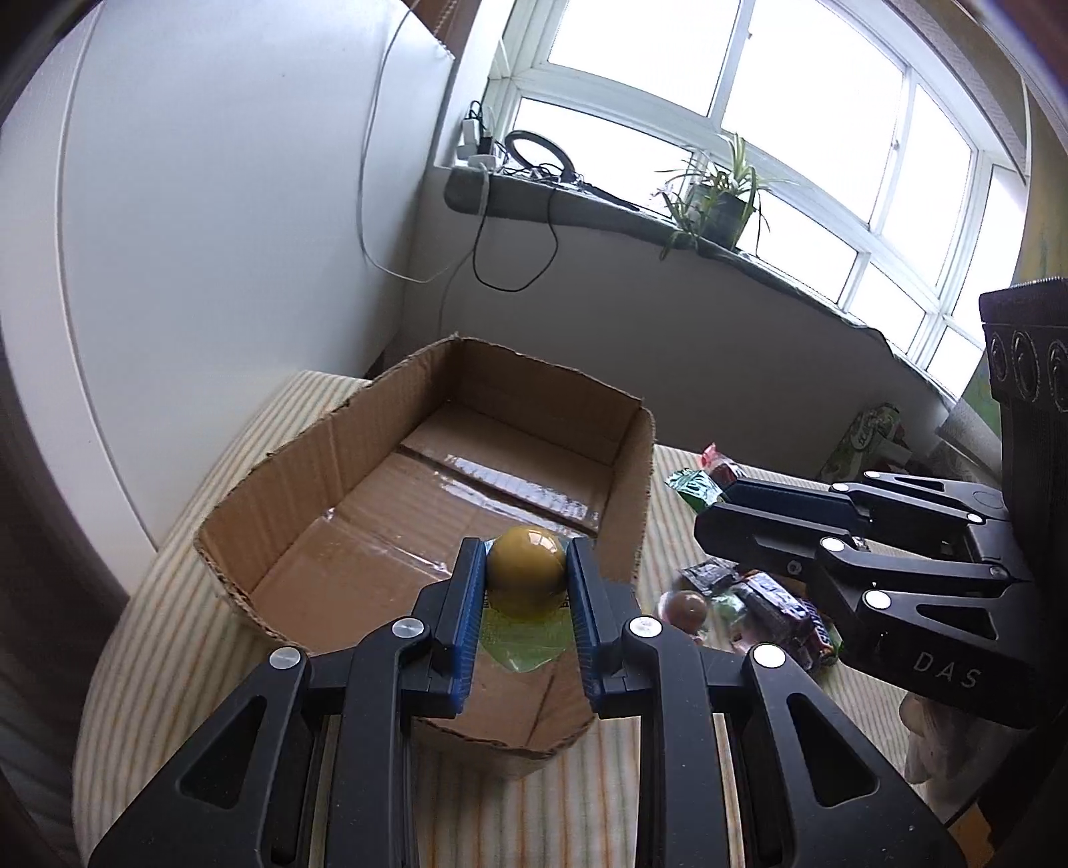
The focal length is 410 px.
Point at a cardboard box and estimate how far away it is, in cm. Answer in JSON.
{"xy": [472, 438], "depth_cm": 31.5}
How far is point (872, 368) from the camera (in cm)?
73.3
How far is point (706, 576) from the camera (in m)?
0.253
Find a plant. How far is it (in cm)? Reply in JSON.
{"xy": [706, 185], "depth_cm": 58.8}
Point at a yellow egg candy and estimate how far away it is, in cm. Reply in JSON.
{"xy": [524, 561], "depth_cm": 11.5}
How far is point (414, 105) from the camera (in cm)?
39.3
